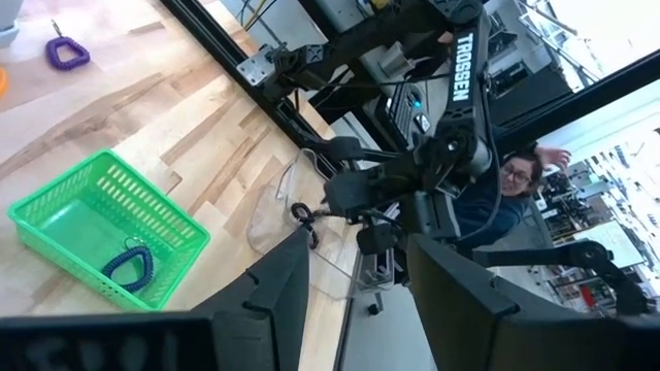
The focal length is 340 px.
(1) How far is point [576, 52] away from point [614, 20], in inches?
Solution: about 15.6 inches
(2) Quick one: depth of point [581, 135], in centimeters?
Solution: about 331.3 centimeters
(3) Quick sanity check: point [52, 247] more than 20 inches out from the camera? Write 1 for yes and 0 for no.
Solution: 0
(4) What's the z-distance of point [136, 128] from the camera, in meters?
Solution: about 0.460 meters
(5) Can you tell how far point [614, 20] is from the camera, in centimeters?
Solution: about 349.2 centimeters
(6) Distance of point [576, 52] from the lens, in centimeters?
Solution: about 373.3 centimeters
